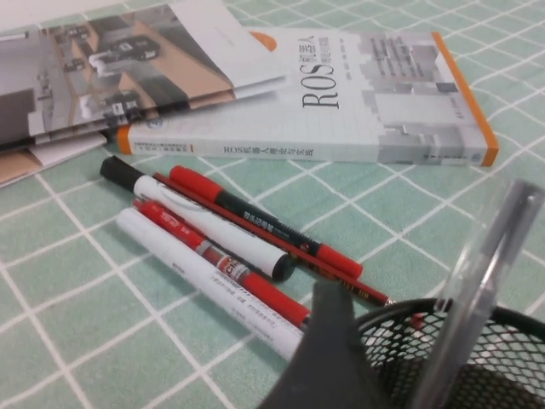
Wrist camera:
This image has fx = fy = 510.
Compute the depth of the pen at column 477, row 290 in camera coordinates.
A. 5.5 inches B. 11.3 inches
A
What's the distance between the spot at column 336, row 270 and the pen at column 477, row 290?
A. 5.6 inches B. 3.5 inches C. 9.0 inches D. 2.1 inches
A
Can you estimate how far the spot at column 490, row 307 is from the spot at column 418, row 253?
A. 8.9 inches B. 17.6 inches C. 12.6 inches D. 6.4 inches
D
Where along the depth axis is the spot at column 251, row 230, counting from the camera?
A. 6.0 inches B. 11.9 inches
B
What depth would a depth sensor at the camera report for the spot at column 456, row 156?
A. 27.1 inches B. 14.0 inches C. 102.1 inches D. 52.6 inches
B
